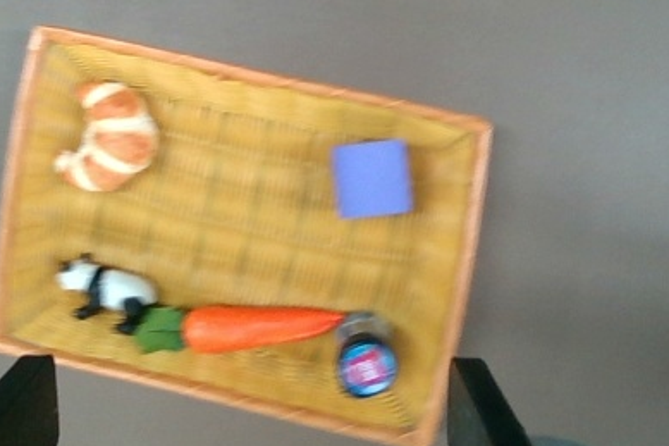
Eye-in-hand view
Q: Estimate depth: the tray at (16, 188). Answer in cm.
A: Roughly 57.2 cm.
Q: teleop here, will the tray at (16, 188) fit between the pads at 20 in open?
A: Yes.
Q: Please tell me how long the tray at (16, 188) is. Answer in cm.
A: I'd say 40.0 cm.
